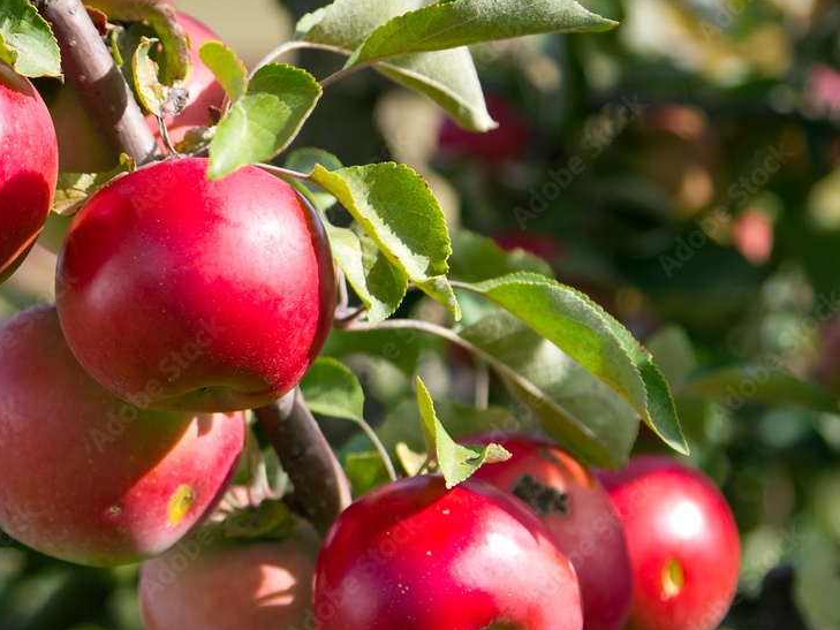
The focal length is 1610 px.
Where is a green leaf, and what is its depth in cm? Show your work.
Location: (590, 344)
Endpoints: (505, 275), (687, 443)
Size in pixels = √((687 - 505)² + (443 - 275)²) = 248 px
Physical size ≈ 6.7 cm
Distance from the camera = focal length × physical size / size in pixels = 1610 × 6.7 / 248 = 43.5 cm
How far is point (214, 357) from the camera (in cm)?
39.1
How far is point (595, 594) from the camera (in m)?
0.47
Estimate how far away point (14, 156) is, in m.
0.39
